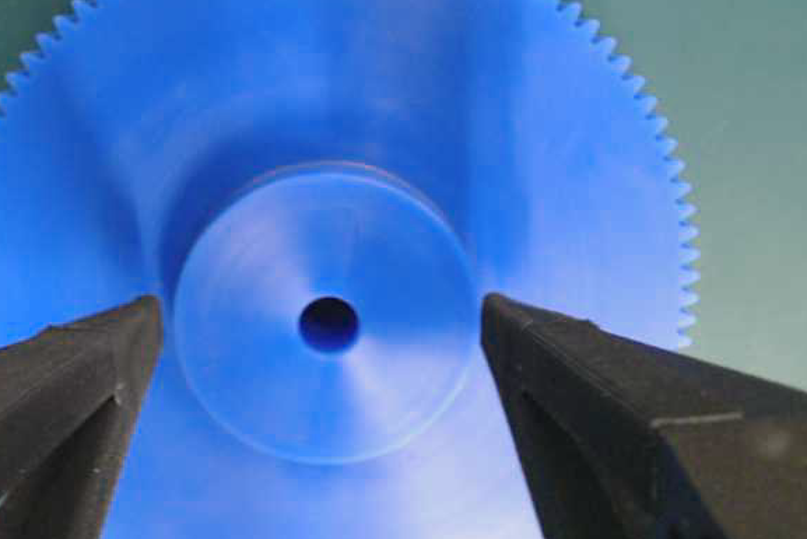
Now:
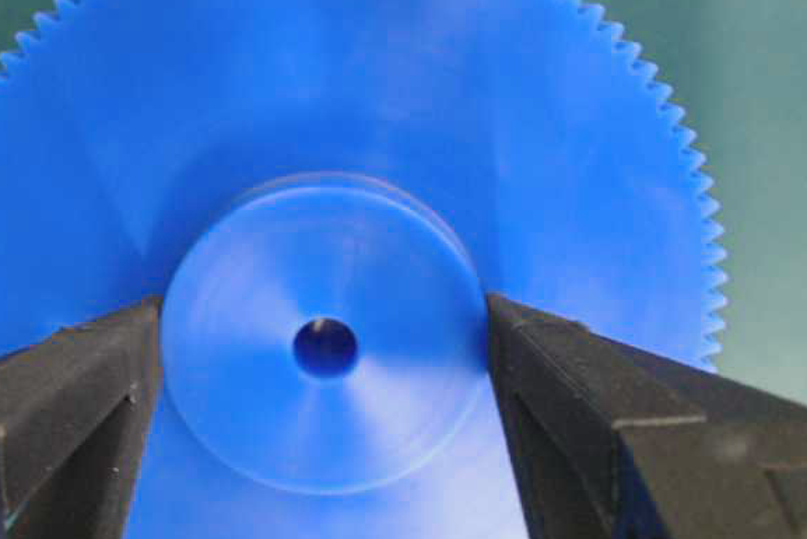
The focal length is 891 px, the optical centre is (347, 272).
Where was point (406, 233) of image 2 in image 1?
moved
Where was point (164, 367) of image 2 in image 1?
moved
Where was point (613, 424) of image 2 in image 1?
on the gripper
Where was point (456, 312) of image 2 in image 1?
moved
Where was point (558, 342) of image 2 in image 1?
on the gripper
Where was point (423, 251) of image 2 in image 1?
moved
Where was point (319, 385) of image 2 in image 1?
moved
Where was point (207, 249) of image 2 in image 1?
moved
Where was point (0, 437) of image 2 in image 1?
on the gripper
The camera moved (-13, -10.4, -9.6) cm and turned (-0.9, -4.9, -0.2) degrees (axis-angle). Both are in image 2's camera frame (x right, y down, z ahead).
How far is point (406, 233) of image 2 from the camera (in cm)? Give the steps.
Same point in image 1: it moved, so can't triangulate
Depth by eye ~ 15.8 cm
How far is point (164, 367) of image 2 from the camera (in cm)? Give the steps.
Same point in image 1: it moved, so can't triangulate
Depth by eye ~ 16.2 cm
